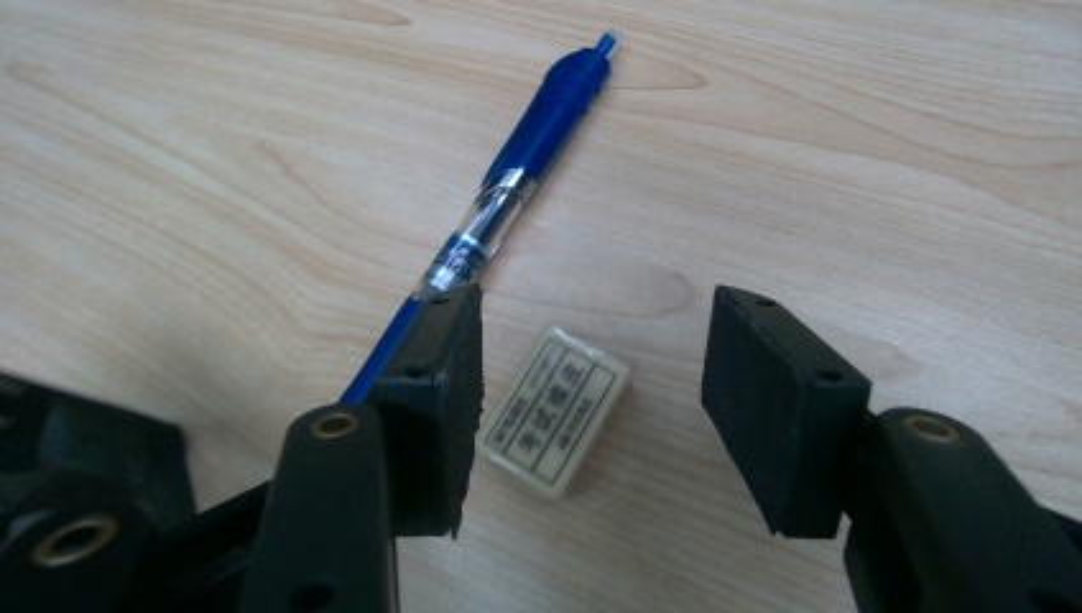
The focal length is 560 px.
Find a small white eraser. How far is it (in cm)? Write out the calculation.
Position in the image: (557, 409)
Endpoints: (516, 474), (591, 349)
Apparent span = √((591 − 516)² + (474 − 349)²) = 146 px
Actual span ≈ 3.1 cm
Depth = focal length × actual span / apparent span = 560 × 3.1 / 146 = 11.9 cm
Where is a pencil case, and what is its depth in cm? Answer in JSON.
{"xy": [77, 435], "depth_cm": 9.2}
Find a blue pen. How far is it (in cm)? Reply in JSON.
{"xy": [511, 205], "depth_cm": 14.6}
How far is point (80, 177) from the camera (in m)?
0.18
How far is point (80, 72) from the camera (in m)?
0.20
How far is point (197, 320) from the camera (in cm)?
15.5
